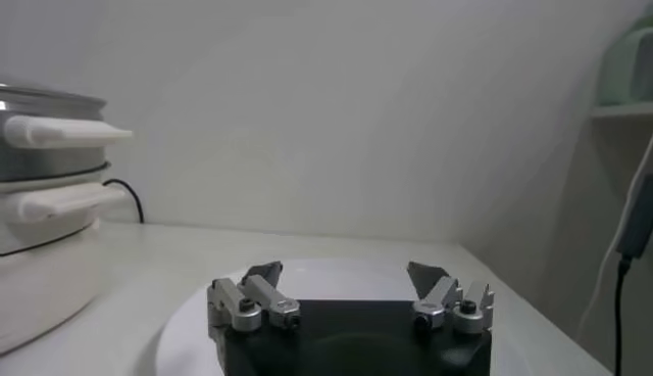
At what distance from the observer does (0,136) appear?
0.252 meters

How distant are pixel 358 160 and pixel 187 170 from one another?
327 mm

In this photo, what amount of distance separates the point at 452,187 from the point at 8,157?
62.7 cm

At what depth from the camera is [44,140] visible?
254 millimetres

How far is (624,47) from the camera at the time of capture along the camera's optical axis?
0.589 m

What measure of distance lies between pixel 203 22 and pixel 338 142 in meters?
0.318

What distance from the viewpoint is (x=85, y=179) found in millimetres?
322

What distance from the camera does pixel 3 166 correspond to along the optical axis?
0.255 metres

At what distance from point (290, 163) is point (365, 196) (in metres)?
0.158

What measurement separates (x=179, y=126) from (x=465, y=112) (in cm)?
53.5

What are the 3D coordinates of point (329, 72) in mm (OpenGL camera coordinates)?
(-2, 212, -604)

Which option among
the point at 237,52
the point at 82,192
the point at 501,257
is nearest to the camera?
the point at 82,192

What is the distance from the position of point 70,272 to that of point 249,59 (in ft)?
1.412

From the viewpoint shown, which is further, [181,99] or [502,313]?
[181,99]

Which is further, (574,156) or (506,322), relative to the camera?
(574,156)

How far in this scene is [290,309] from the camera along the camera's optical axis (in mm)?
150

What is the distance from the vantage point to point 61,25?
58.8 centimetres

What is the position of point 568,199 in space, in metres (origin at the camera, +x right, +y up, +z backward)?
(0.476, -0.021, -0.660)

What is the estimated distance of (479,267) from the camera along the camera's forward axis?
552 mm

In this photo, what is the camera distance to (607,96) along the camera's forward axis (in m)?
0.614

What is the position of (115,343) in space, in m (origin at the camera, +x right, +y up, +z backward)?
(-0.197, -0.141, -0.304)

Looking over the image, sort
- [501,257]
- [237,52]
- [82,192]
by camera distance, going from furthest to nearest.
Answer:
[501,257] → [237,52] → [82,192]
